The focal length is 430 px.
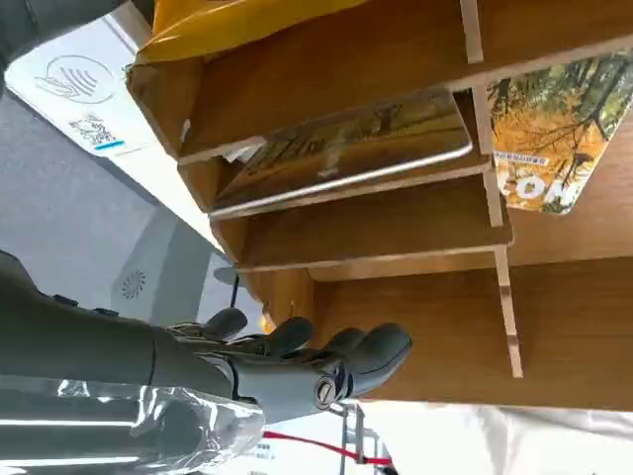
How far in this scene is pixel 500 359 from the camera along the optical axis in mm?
188

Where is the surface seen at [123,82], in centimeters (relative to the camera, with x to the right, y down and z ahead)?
(-8.6, -6.9, 18.3)

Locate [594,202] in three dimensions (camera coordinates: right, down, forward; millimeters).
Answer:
(107, -14, 174)

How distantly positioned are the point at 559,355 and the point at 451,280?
5.4 cm

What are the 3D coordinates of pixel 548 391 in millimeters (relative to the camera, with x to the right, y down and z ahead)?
(91, 61, 176)

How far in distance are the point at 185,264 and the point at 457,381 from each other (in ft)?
4.240

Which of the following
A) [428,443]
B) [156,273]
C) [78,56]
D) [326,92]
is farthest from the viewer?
[156,273]

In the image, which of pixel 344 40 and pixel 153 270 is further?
pixel 153 270

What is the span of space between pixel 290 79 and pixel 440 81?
0.050 m

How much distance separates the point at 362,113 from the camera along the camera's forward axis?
0.117 meters

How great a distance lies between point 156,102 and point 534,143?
133 mm

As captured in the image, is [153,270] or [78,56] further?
[153,270]

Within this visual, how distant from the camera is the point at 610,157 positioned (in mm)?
160

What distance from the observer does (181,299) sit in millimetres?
1342

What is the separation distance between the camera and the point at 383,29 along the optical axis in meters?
0.130

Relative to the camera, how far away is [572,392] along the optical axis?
172mm

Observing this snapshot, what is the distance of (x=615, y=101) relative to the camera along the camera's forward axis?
145 mm

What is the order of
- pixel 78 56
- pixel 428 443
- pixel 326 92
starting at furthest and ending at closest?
pixel 428 443 → pixel 78 56 → pixel 326 92

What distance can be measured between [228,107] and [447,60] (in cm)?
7.2

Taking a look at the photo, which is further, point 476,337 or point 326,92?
point 476,337

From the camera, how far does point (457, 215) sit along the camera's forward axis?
146 millimetres

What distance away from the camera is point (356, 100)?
120 mm
